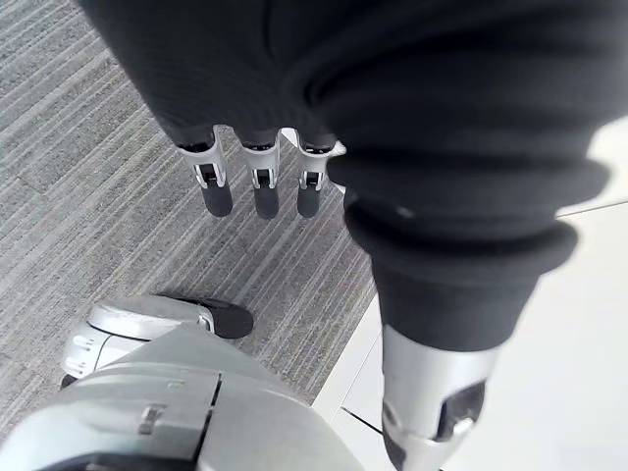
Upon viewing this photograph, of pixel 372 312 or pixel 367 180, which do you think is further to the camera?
pixel 372 312

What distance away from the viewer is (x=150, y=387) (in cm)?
11.0

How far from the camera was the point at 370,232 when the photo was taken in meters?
0.069

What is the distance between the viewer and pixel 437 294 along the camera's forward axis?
0.062 metres

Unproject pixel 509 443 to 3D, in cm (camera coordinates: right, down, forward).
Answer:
(19.5, 20.8, 31.0)

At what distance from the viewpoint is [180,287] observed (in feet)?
1.729

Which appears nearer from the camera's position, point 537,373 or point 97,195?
point 537,373

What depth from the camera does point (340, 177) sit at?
72mm

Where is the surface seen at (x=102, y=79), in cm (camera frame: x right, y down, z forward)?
(-37.7, -28.1, 51.1)

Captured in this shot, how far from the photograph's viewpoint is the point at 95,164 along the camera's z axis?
19.42 inches

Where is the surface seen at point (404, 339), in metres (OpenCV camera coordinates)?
(0.019, 0.022, 0.070)

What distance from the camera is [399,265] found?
0.210 ft

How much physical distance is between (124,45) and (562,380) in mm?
425

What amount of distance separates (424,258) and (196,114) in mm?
81

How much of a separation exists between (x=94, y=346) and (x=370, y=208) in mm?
258

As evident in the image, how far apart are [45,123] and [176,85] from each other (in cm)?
57.9

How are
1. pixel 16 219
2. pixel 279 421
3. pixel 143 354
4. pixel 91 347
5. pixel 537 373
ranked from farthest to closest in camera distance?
pixel 16 219 → pixel 537 373 → pixel 91 347 → pixel 143 354 → pixel 279 421

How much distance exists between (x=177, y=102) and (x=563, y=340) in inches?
16.71

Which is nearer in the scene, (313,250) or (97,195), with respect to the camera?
(97,195)

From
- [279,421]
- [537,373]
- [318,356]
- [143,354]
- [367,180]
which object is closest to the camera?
[367,180]

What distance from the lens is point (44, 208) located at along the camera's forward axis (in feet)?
1.501

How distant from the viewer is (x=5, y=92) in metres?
0.452

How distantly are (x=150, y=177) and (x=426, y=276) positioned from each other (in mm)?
580
